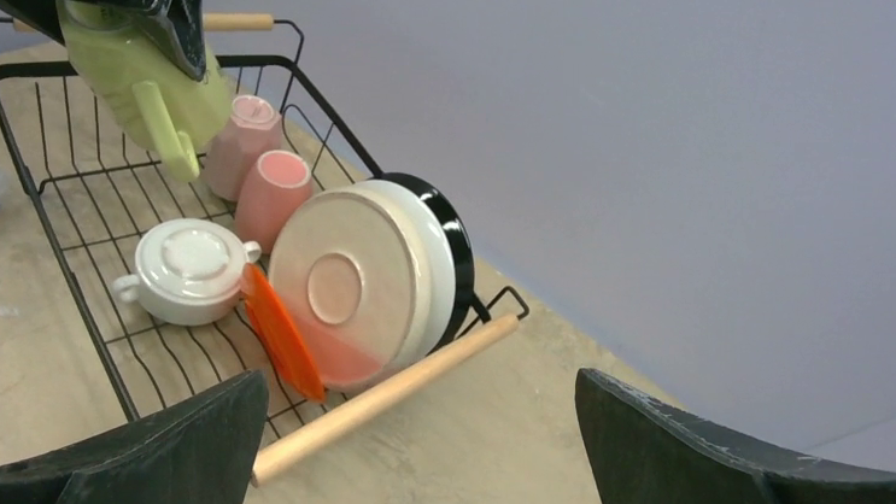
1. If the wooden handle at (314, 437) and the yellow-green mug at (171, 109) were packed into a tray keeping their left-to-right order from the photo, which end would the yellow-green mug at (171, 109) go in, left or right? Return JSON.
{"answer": "left"}
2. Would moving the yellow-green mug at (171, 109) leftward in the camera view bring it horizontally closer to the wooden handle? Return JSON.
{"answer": "no"}
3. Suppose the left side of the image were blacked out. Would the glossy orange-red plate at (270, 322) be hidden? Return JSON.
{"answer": "yes"}
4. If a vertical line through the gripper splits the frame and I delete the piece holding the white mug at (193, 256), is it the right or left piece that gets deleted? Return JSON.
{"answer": "left"}
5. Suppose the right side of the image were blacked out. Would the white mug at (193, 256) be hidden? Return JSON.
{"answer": "no"}
